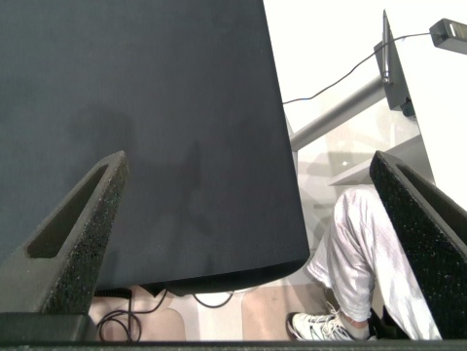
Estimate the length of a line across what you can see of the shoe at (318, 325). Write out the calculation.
Actual span ≈ 18.0 cm
Edges: (287, 325), (342, 325)
Span in pixels = 342 - 287 = 55 px
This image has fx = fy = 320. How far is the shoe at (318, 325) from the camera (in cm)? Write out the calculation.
Depth = focal length · actual span / span in pixels = 320 · 18.0 / 55 = 104.7 cm
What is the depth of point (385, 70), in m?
0.658
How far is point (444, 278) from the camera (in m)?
0.082
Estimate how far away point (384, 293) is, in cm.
76.0
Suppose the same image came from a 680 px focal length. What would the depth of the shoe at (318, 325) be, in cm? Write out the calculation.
Depth = focal length · actual span / span in pixels = 680 · 18.0 / 55 = 222.5 cm
